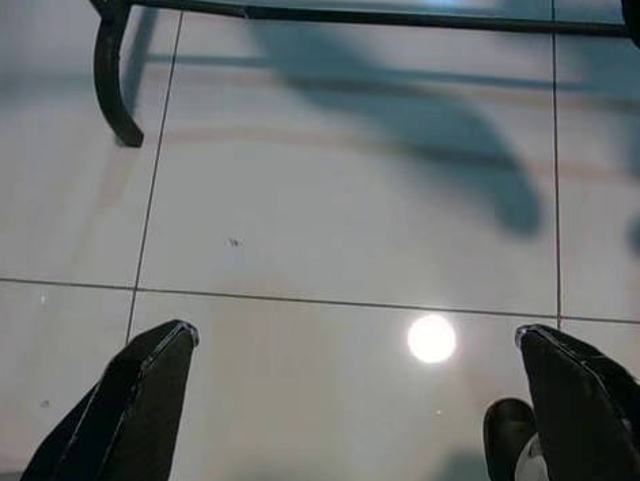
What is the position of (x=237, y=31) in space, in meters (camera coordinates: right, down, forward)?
(-0.127, -0.322, 0.884)

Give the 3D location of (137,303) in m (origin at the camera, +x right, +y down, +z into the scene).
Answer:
(-0.248, 0.087, 0.763)

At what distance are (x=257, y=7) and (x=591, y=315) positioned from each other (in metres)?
0.591

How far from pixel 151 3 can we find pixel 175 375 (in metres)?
0.764

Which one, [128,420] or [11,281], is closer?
[128,420]

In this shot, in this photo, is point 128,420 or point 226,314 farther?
point 226,314

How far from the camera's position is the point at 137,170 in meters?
0.822

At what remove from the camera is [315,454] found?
2.229ft

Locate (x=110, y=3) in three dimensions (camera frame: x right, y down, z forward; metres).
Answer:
(-0.263, -0.298, 0.721)

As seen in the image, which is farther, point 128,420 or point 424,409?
point 424,409

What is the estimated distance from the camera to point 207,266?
0.771 m

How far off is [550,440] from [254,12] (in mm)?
759

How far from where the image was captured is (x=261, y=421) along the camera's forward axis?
69.8cm

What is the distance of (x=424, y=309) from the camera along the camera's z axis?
723 mm

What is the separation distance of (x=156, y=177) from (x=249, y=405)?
0.354 meters

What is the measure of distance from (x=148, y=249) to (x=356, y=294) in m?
0.298

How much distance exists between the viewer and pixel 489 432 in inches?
25.73

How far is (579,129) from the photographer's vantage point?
777 mm

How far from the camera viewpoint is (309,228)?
77.5 cm

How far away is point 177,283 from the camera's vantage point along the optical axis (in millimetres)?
767

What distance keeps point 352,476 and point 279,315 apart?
0.727 ft
